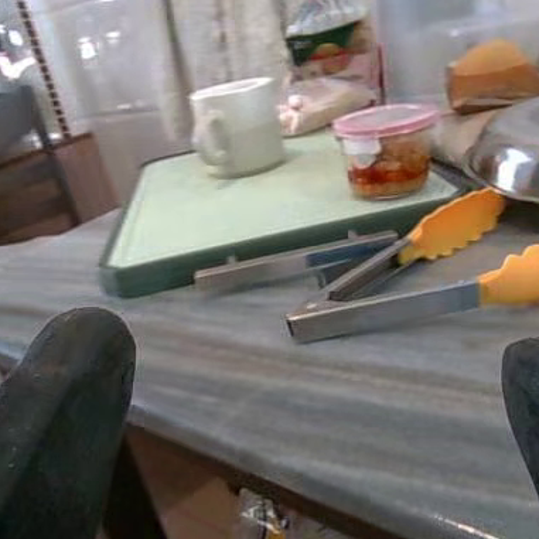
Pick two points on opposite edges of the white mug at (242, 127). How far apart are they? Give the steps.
True size ≈ 8.8 cm
Opposite edges: (193, 134), (280, 123)
Size in pixels = sqrt((280 - 193)^2 + (134 - 123)^2) = 88 px
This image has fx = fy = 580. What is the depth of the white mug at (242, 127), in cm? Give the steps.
Distance = focal length * true size / size in pixels = 580 * 8.8 / 88 = 58.0 cm
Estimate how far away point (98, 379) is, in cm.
8.3
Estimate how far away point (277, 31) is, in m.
0.884
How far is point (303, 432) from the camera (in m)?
0.252
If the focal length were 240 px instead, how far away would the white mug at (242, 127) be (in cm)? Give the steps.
Distance = focal length * true size / size in pixels = 240 * 8.8 / 88 = 24.0 cm
